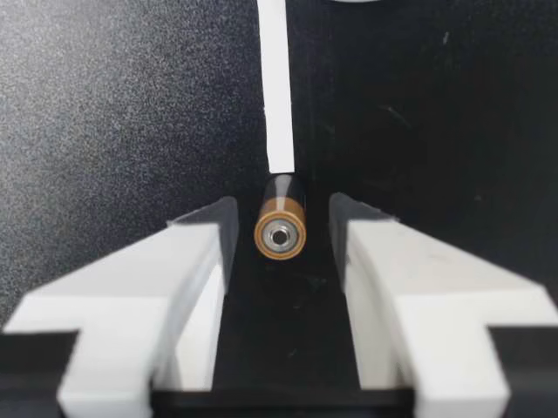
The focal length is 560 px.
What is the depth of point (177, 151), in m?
0.19
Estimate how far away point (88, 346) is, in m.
0.06
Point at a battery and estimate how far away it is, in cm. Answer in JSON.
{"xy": [280, 231], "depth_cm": 15.1}
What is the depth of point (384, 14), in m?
0.18
